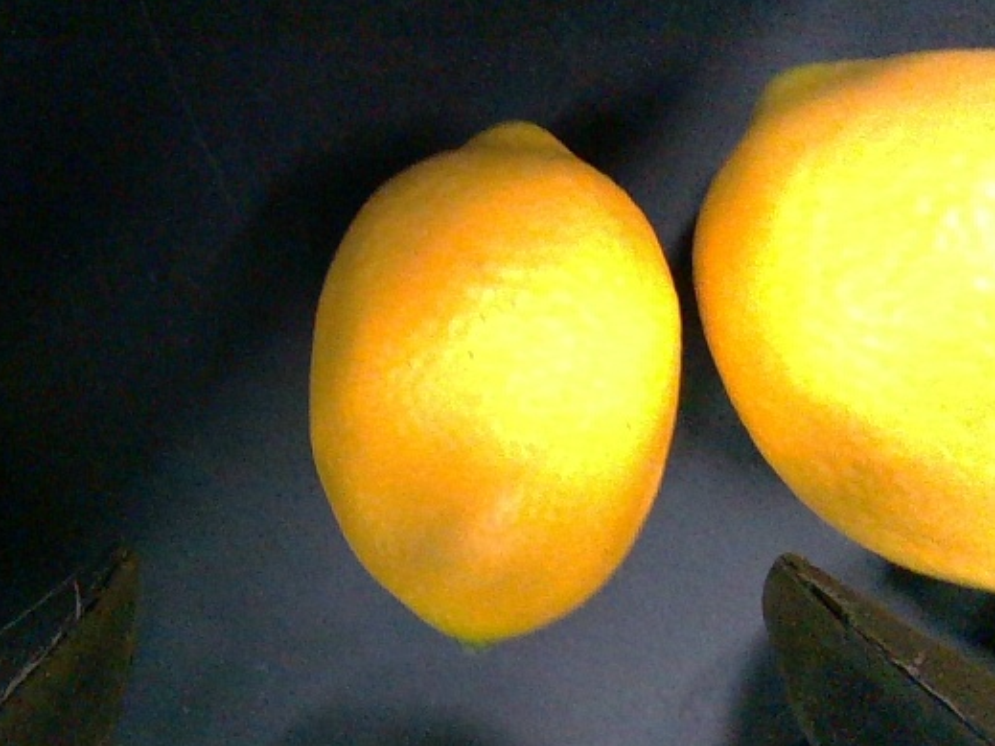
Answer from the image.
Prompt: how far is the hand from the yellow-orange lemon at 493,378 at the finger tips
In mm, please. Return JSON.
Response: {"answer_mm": 27}

